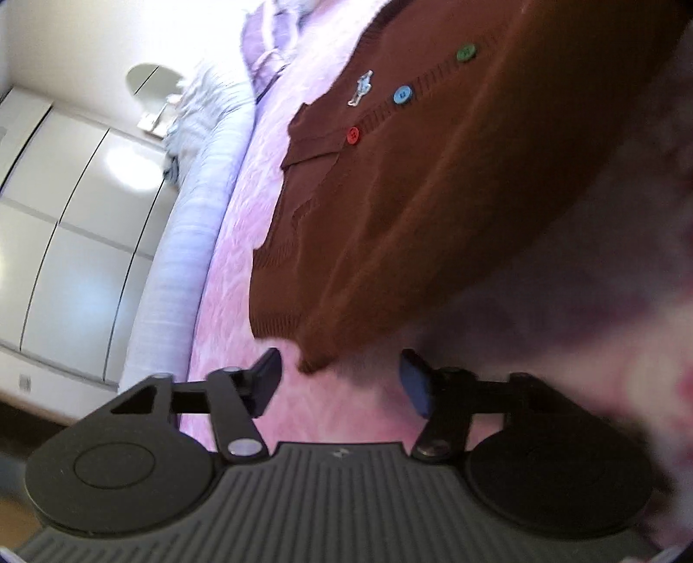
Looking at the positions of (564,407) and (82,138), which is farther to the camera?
(82,138)

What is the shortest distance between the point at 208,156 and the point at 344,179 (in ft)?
2.086

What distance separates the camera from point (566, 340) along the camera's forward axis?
0.104 m

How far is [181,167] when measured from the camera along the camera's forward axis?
45.46 inches

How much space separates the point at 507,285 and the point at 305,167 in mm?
328

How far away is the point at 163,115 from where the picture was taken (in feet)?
5.219

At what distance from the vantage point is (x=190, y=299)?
600mm

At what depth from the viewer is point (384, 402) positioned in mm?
170

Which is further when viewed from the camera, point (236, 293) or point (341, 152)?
point (236, 293)

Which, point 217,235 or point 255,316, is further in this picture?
point 217,235

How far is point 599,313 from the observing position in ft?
0.311

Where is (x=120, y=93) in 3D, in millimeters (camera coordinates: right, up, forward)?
(-1392, 1150, 1427)

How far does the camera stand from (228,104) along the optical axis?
834 millimetres

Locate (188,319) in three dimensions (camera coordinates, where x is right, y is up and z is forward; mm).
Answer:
(-301, -86, 582)

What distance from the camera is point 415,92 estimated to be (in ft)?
0.746

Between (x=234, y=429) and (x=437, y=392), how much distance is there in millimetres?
58

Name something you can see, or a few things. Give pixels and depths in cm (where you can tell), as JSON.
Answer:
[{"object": "green button", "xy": [466, 52], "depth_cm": 18.7}, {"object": "small pale badge", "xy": [362, 88], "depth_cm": 32.8}, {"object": "blue button", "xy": [403, 94], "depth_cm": 24.0}, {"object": "red button", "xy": [353, 135], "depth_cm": 29.5}, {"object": "bed", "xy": [225, 329], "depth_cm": 45.1}, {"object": "brown cardigan", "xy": [412, 182]}]

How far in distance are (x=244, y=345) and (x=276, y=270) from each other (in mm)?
107
